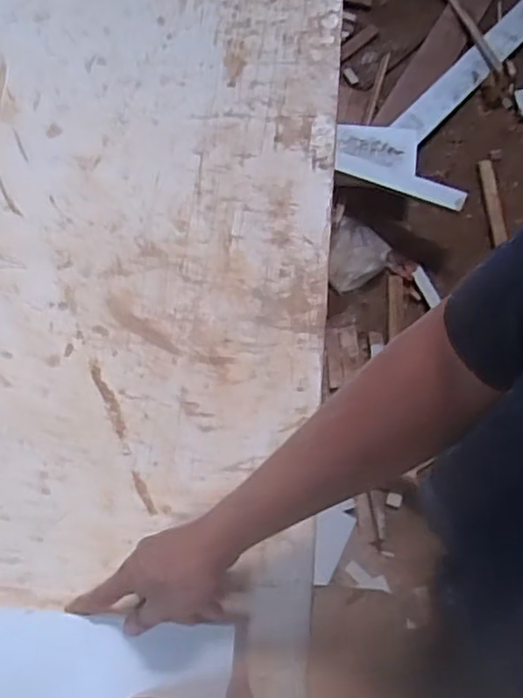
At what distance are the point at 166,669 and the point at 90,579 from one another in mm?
109

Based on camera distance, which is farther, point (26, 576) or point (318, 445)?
point (26, 576)

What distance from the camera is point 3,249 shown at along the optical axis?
2.360ft

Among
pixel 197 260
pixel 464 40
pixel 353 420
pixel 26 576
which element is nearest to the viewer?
pixel 353 420

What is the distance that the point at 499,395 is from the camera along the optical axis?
1.225ft

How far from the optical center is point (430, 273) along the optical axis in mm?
1489

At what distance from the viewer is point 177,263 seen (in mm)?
694

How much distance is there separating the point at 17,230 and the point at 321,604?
19.74 inches

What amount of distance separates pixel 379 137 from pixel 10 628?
4.137 ft

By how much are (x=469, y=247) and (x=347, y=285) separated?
0.306 meters

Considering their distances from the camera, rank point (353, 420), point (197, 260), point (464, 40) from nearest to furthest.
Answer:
1. point (353, 420)
2. point (197, 260)
3. point (464, 40)

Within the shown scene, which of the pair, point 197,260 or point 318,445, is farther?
point 197,260

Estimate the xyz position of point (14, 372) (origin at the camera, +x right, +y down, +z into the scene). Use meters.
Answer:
(-0.252, 0.023, 0.681)

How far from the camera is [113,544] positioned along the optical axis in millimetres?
634

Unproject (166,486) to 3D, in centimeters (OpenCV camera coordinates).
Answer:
(-9.2, 13.3, 64.4)

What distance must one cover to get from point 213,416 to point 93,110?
0.384 m

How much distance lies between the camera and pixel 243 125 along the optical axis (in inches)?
28.64

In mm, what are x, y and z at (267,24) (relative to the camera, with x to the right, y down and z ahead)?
(8, -388, 763)

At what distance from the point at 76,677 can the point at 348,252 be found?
1058 millimetres

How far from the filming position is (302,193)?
70.3cm

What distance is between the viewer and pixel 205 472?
25.29 inches

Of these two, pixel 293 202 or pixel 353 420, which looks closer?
pixel 353 420

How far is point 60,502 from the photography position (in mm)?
646
